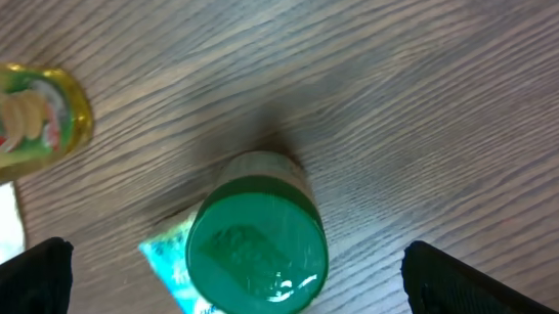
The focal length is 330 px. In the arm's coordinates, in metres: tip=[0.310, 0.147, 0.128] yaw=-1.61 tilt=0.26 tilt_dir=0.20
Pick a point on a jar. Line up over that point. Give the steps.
Jar: pixel (256, 252)
Spot straight below the gripper: (252, 191)
Offset right in the picture ≈ 0.002 m
Offset up in the picture ≈ -0.026 m
Picture right, in the arm's axes = (cos(yaw), sin(yaw)) = (cos(-1.61), sin(-1.61)) = (-0.039, -0.999)
Picture up, in the arm's axes = (-sin(yaw), cos(yaw)) = (0.999, -0.039)
Move = offset right × picture right + offset up × picture up = 0.002 × (-0.039, -0.999) + (-0.026) × (0.999, -0.039) = (-0.026, -0.001) m
New position = tip + move = (0.310, 0.147) + (-0.026, -0.001) = (0.284, 0.146) m
Length of the move = √((-0.026)² + (-0.001)²) = 0.026 m
Lined up before moving (within 0.02 m)? 0.026 ≥ 0.02, so no
